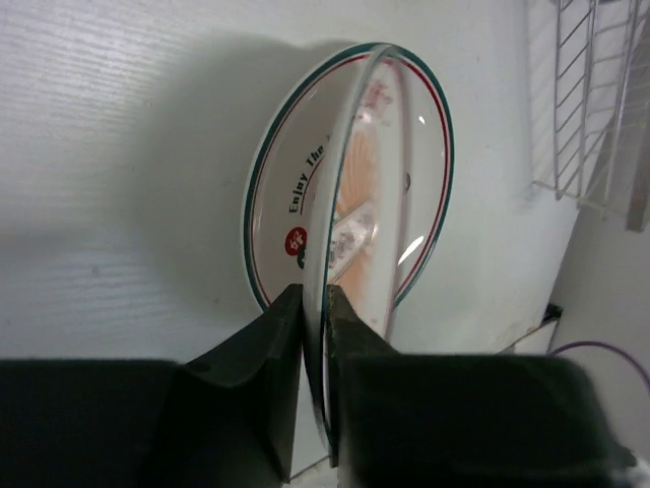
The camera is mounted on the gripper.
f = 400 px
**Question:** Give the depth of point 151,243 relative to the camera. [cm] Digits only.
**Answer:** 16.7

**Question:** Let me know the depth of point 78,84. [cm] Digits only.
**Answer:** 13.2

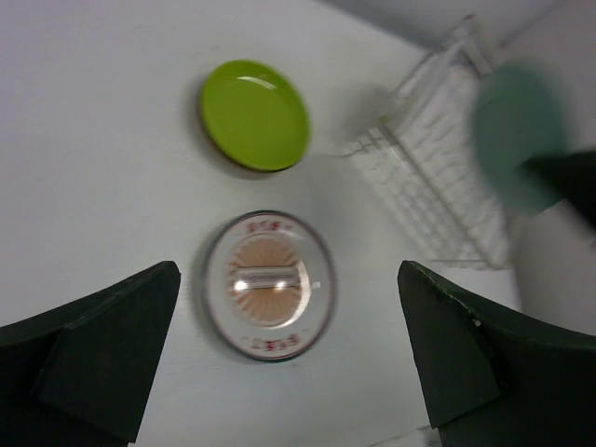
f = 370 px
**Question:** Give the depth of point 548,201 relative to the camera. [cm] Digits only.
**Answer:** 29.4

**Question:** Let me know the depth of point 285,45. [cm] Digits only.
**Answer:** 54.7

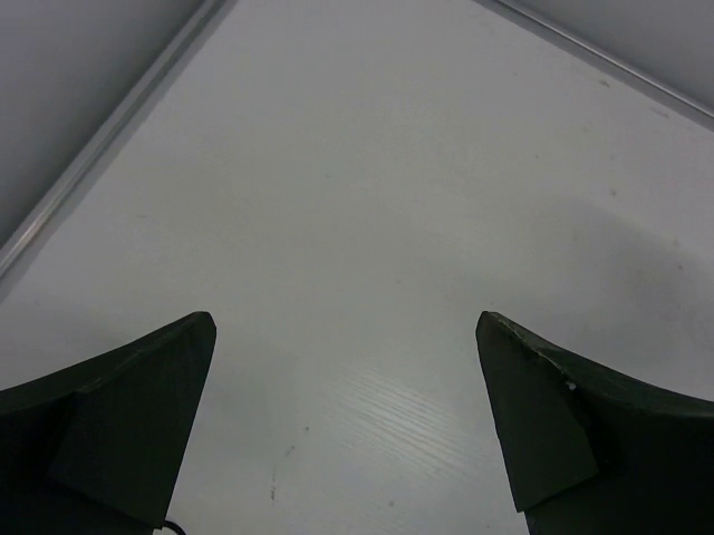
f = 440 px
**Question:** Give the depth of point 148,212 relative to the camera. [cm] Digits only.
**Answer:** 37.9

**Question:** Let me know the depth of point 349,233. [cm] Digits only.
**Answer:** 40.7

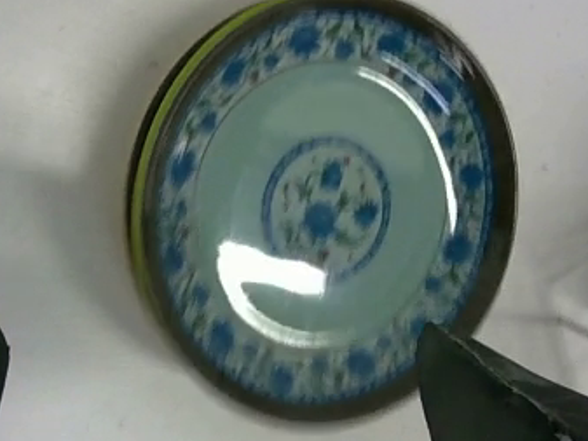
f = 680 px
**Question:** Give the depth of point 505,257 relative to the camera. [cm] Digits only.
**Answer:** 27.2

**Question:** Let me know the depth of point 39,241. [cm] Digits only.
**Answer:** 22.3

